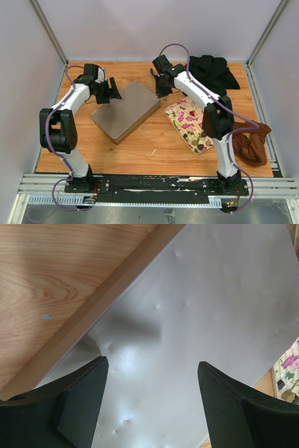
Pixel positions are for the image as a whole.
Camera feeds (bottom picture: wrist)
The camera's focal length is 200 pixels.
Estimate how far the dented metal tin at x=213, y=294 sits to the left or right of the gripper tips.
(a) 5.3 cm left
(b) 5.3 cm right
b
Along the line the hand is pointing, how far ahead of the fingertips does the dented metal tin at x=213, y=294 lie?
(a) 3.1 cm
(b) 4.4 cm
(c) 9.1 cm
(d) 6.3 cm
d
